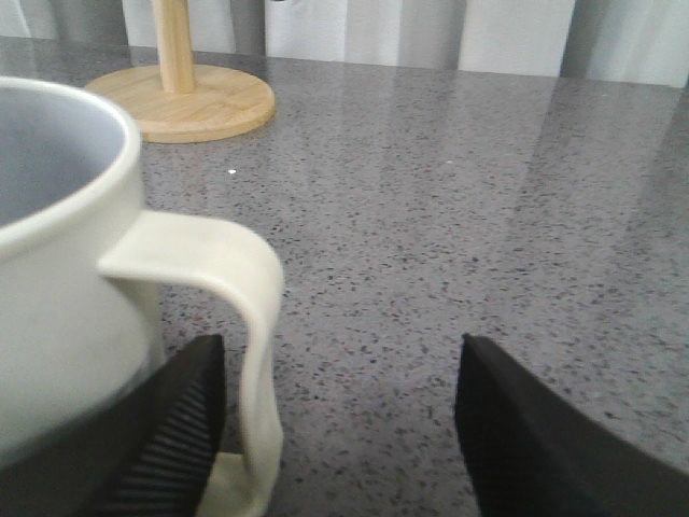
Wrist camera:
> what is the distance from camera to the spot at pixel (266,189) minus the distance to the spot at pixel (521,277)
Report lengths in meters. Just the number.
0.054
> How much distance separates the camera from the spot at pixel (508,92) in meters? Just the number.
0.459
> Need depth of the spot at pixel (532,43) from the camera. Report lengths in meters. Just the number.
0.489
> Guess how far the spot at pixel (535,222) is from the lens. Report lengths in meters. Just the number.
0.278
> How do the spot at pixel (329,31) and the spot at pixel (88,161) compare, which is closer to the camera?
spot at pixel (88,161)
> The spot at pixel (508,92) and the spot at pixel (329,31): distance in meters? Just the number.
0.172
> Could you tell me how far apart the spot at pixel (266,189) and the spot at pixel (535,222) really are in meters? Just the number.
0.144
